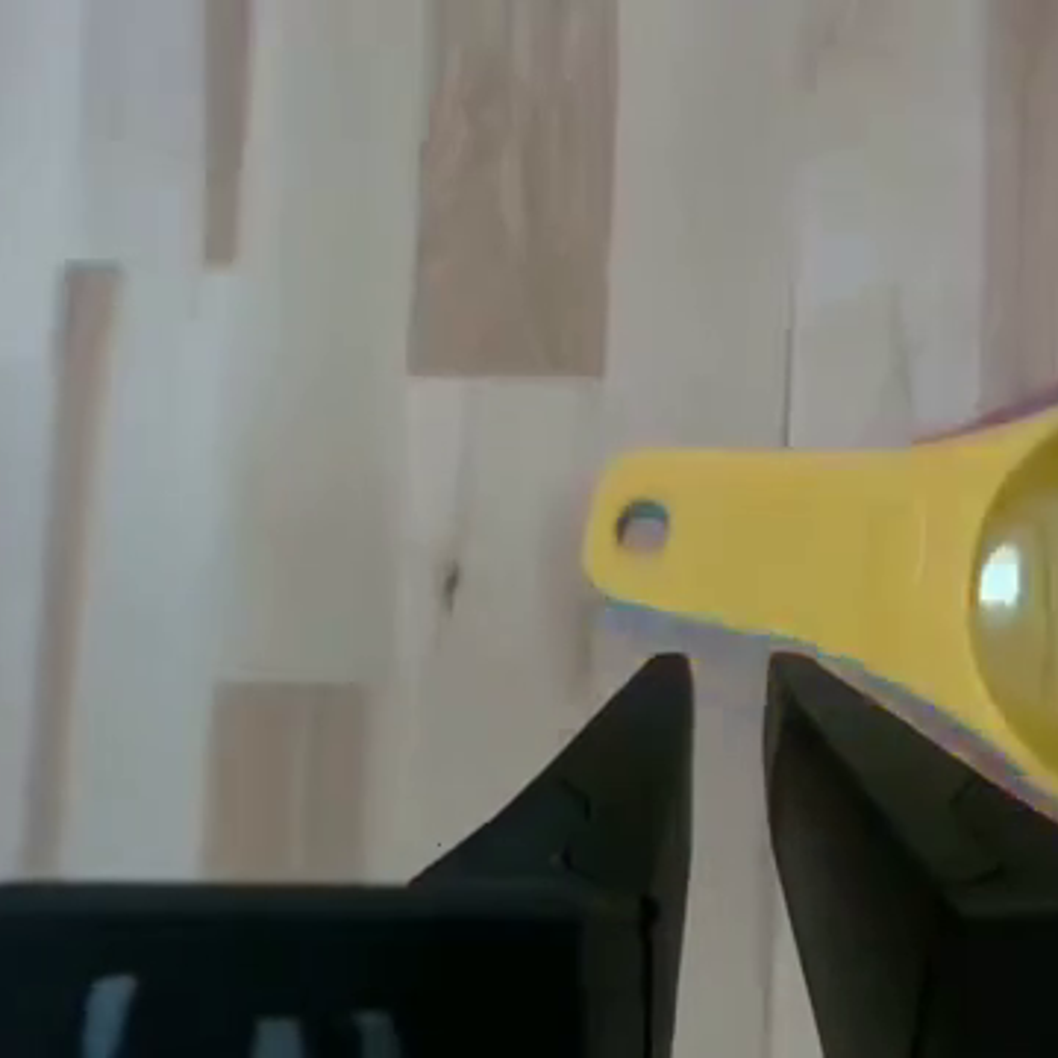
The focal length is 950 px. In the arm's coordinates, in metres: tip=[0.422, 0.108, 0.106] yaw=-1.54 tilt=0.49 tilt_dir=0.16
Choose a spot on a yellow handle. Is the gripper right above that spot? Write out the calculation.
Yellow handle: pixel (747, 545)
Spot straight below the gripper: (717, 677)
Gap right in the image ≈ 0.006 m
Gap up in the image ≈ 0.026 m
Image right, in the arm's axes = (cos(yaw), sin(yaw)) = (cos(-1.54), sin(-1.54)) = (0.031, -1.000)
Image up, in the arm's axes = (-sin(yaw), cos(yaw)) = (1.000, 0.031)
Move = gap right × image right + gap up × image up = 0.006 × (0.031, -1.000) + 0.026 × (1.000, 0.031) = (0.026, -0.005) m
Goal = tip + move = (0.422, 0.108) + (0.026, -0.005) = (0.448, 0.103) m
Length of the move = √(0.026² + (-0.005)²) = 0.026 m
Lined up (within 0.02 m)? 0.026 ≥ 0.02, so no
